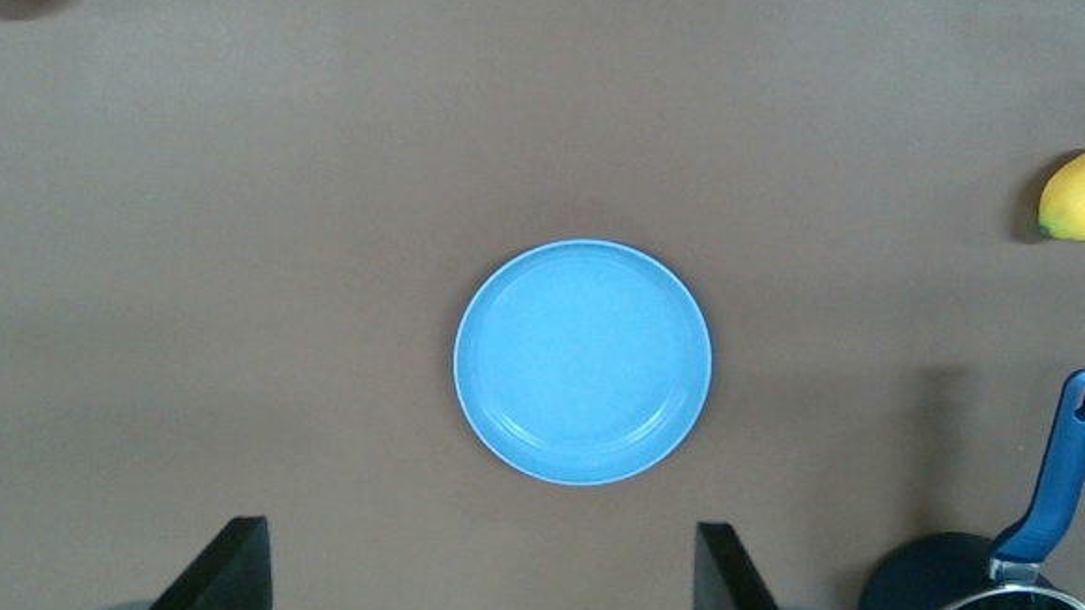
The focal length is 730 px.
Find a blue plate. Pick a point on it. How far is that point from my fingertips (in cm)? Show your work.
Where the fingertips would meet: at (489, 540), depth ≈ 16.4 cm
Blue plate: at (583, 340), depth ≈ 57.1 cm
Forward = object depth - fingertip depth = 57.1 - 16.4 = 40.7 cm
Right of the fingertips ≈ 4.8 cm
Down from the fingertips ≈ -1.0 cm
Total distance = sqrt(forward^2 + right^2 + down^2) = sqrt(40.7^2 + 4.8^2 + (-1.0)^2) = 41.0 cm
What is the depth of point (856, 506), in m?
0.60
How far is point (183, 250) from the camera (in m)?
0.56
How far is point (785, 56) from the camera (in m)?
0.53
